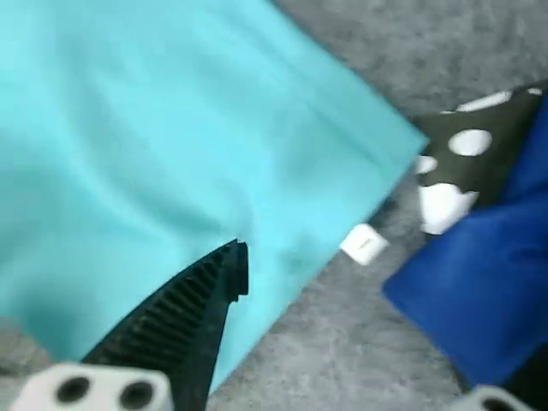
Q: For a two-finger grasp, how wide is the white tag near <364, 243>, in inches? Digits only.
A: 0.6
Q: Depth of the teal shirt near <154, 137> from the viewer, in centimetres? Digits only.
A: 16.1
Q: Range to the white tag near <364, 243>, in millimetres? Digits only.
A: 170
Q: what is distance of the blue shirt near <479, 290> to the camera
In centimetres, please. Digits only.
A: 13.0
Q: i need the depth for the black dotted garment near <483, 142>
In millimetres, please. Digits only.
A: 135
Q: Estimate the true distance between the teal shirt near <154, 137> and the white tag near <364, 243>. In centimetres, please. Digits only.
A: 10.0
